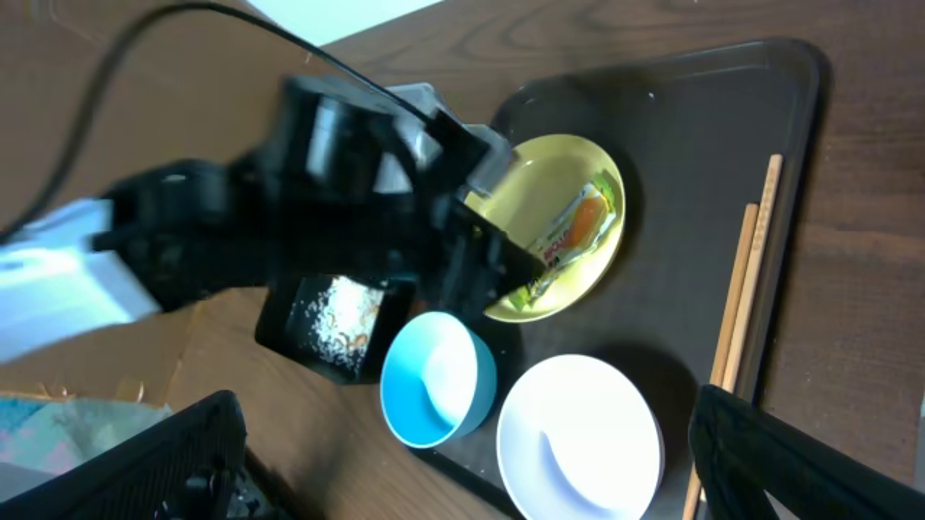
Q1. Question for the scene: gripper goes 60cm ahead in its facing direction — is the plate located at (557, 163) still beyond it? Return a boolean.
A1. false

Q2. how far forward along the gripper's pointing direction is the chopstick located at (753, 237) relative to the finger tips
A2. The chopstick located at (753, 237) lies ahead of the gripper tips, along the gripper axis, by 22.5cm.

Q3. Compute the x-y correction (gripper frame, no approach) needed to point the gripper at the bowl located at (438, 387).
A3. The alignment correction needed for the bowl located at (438, 387) in the end effector's frame is 2.1cm to the left and 23.6cm down.

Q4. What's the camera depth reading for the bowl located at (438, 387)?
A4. In camera coordinates, the bowl located at (438, 387) has a depth of 46.0cm.

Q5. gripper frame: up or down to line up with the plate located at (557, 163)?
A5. In the end effector's frame, the vertical direction toward the plate located at (557, 163) is down.

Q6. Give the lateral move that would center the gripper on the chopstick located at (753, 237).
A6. The lateral move that lines the hand up with the chopstick located at (753, 237) is 20.0cm to the right.

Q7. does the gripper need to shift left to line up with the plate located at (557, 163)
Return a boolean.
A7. false

